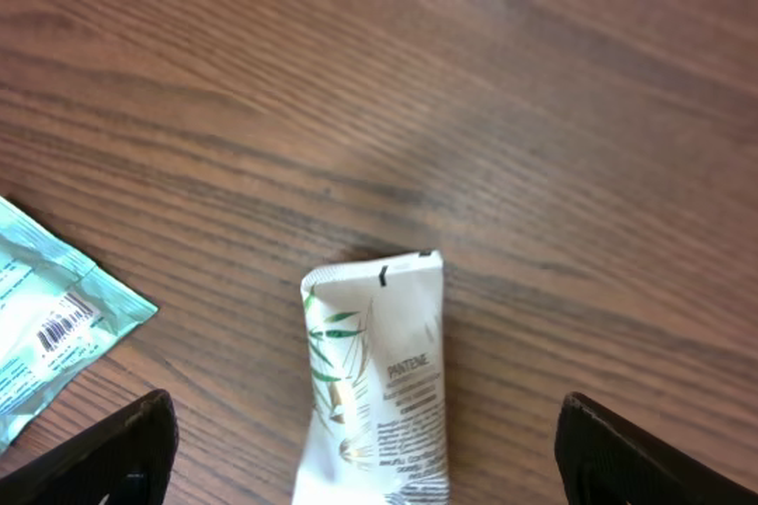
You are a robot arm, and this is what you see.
Question: Give me the depth of the teal packet at (32, 313). In cm, please. Answer in a sentence.
Answer: Along the camera's viewing axis, the teal packet at (32, 313) is 18.9 centimetres out.

Question: Give the horizontal offset in the image from the fingertips to the teal packet at (32, 313). In cm, please. Answer in a sentence.
Answer: The left/right gap between the gripper fingers and the teal packet at (32, 313) measures 13.9 centimetres left.

